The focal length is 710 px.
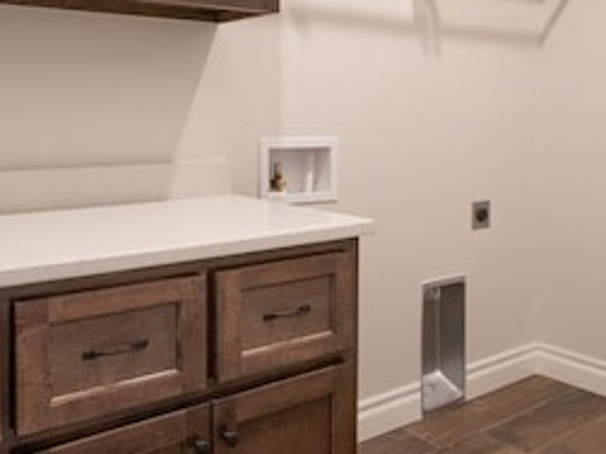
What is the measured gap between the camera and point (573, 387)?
9.91ft

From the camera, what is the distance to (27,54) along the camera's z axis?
1652 millimetres

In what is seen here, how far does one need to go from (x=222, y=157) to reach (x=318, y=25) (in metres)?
0.54

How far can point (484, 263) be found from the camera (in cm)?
287

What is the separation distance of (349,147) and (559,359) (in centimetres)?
141

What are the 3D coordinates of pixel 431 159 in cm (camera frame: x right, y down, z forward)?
(47, -26, 261)

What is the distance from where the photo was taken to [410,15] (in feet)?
8.01

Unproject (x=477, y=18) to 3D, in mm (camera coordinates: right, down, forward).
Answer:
(667, -810, 2676)

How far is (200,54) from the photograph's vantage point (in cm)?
194

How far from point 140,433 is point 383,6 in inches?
64.0

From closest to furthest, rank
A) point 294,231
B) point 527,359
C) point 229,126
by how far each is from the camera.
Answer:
point 294,231
point 229,126
point 527,359

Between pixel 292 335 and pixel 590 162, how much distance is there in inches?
72.2

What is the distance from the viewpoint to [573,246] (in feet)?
9.77

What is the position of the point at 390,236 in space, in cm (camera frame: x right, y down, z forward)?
(30, 2, 250)

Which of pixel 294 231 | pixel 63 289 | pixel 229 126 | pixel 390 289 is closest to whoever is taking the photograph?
pixel 63 289

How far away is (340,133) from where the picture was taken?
7.58ft

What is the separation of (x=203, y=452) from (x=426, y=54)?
1.66 meters

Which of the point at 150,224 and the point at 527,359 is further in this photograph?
the point at 527,359

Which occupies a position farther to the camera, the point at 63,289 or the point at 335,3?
the point at 335,3

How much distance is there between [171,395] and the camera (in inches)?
53.6

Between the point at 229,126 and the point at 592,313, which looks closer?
the point at 229,126

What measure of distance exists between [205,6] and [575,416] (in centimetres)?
206

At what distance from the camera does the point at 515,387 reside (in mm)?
3002
